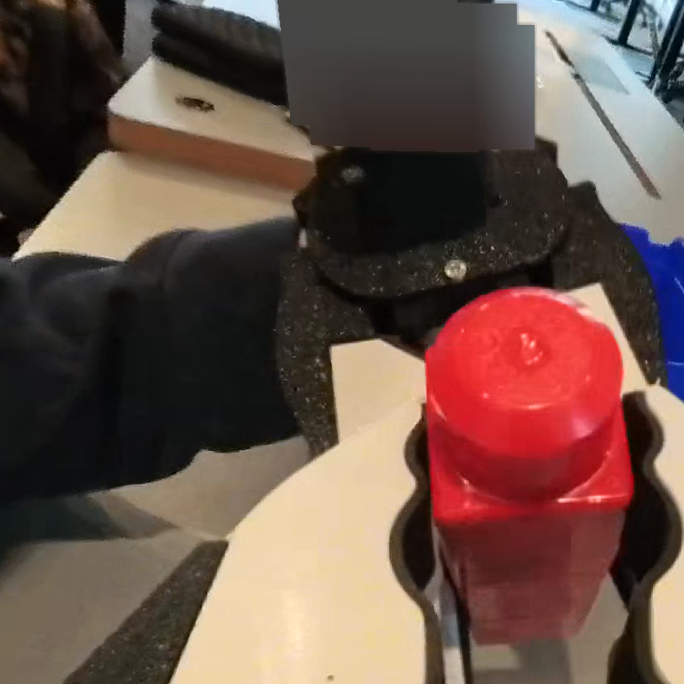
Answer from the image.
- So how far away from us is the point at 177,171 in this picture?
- 0.755 m
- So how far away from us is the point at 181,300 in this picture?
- 0.286 m
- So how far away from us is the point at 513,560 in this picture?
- 0.115 m
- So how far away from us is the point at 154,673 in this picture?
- 0.076 m
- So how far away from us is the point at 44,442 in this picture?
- 0.315 m
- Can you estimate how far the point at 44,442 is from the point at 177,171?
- 0.478 m
